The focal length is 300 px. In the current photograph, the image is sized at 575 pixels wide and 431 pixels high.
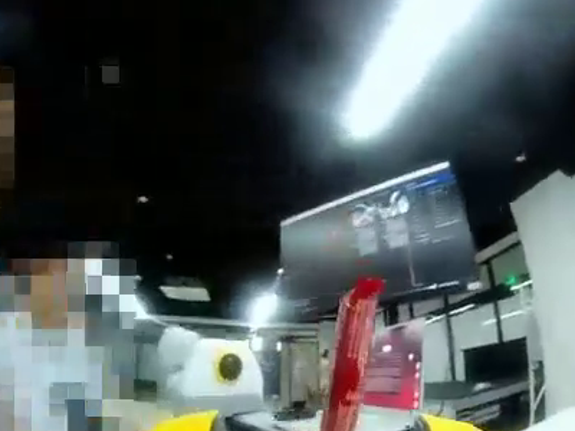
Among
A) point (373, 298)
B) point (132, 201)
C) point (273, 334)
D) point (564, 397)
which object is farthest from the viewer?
point (273, 334)

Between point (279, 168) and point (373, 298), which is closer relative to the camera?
point (373, 298)

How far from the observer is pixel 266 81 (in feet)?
6.102

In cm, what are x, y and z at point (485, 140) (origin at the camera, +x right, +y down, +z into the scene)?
(155.0, -69.5, 204.5)

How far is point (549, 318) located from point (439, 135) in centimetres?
185.8

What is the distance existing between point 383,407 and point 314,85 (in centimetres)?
183.7

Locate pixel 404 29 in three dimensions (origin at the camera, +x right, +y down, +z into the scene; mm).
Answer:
(537, -974, 1245)

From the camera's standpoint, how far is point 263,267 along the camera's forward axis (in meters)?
4.061

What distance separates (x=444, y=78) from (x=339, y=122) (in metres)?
0.816

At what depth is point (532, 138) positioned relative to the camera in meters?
1.889

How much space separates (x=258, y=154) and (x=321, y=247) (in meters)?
1.682

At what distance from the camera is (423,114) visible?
6.472 ft

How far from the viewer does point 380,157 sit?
238.0cm

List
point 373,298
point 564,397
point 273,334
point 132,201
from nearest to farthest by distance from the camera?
1. point 373,298
2. point 564,397
3. point 132,201
4. point 273,334

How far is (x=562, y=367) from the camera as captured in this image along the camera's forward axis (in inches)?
58.72

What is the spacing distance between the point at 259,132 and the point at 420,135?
1215 mm

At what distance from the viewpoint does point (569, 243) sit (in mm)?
1777

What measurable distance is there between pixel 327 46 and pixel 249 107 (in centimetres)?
69.3

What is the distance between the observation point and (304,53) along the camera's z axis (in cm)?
167.9

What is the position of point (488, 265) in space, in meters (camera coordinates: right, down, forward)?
(2.735, 0.572, 3.483)

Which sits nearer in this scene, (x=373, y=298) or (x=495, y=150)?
(x=373, y=298)

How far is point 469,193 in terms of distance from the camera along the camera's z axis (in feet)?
8.604

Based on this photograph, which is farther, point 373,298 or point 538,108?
point 538,108
